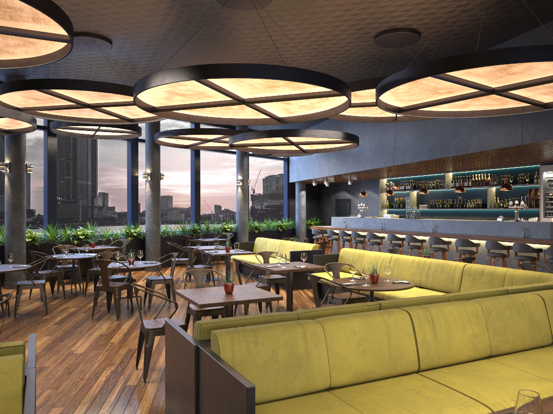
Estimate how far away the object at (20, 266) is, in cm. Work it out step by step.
Edge pixels: (10, 265), (28, 266)
True size ≈ 27.6 cm
Size in pixels = √((28 - 10)² + (266 - 265)²) = 18 px
Focal length ≈ 480 px
Depth = focal length · true size / size in pixels = 480 · 27.6 / 18 = 736.0 cm
